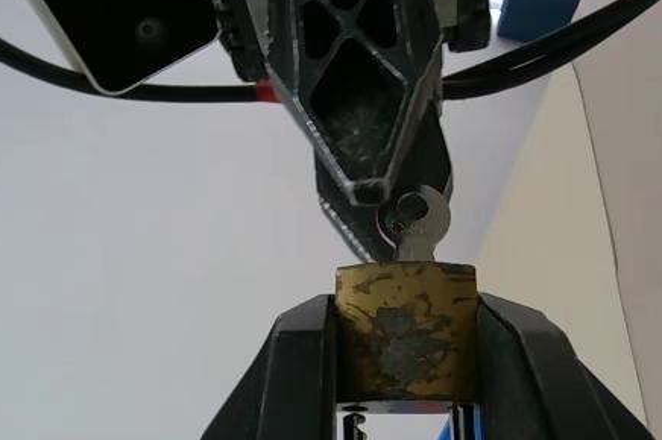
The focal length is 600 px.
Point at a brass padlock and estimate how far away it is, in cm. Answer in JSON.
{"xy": [404, 346], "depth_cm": 9.1}
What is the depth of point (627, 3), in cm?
15.4
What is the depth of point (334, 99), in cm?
9.0
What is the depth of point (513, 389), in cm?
7.5
